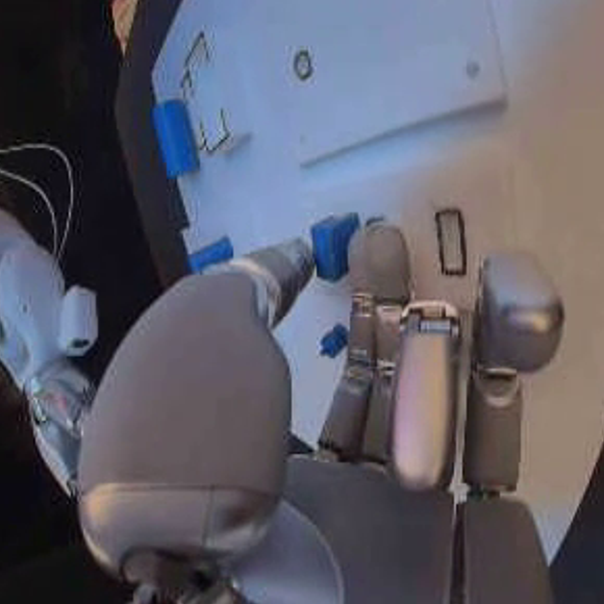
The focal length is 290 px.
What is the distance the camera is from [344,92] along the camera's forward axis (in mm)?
114

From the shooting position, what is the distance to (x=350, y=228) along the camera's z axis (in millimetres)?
135

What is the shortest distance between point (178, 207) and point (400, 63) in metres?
0.330

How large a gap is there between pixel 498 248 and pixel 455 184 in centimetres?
2.6

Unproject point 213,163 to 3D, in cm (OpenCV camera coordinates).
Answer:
(-7.8, -9.7, 22.9)

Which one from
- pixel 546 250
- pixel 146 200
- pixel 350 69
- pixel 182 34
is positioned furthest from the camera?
pixel 146 200

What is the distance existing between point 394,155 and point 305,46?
0.063m

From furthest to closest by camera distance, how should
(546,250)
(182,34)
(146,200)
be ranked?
(146,200) > (182,34) > (546,250)

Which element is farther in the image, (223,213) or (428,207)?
(223,213)

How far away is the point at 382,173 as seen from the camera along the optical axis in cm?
12.0

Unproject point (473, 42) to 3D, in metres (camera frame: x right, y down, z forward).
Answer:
(0.059, -0.071, 0.070)

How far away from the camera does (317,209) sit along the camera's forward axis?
0.518 ft

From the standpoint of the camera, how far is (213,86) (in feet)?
0.533

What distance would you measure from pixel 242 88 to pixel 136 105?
0.319 m

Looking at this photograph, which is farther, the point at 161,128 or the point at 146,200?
the point at 146,200

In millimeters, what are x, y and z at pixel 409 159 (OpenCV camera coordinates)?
(45, -48, 108)

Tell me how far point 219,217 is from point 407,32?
0.205 m

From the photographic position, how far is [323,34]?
10.8cm

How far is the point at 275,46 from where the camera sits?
0.428 feet

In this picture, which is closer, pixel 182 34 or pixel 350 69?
pixel 350 69

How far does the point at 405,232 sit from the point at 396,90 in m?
0.049

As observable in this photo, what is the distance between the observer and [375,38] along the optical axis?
93mm

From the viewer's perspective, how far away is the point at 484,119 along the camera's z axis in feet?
0.269
